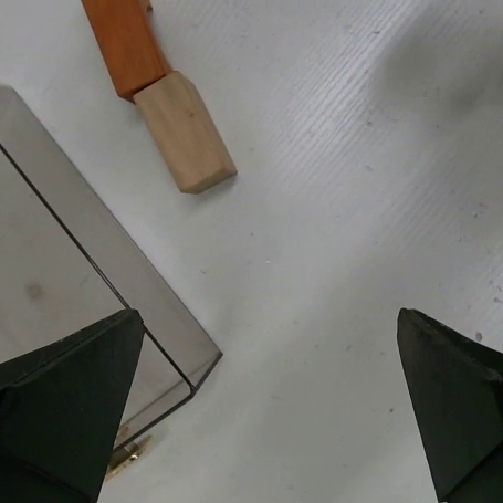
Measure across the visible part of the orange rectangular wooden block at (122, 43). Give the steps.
Actual size ≈ 3.0 cm
Opposite edges: (102, 51), (152, 32)
Apparent size = √((152 − 102)² + (51 − 32)²) = 53 px
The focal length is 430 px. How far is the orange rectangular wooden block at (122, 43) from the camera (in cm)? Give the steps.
Distance = focal length × actual size ÷ apparent size = 430 × 3.0 ÷ 53 = 24.3 cm
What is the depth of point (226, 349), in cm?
28.1
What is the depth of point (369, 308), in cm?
26.6
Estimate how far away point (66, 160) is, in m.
0.274
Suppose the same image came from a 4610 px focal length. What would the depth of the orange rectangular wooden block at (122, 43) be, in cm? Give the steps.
Distance = focal length × actual size ÷ apparent size = 4610 × 3.0 ÷ 53 = 260.9 cm
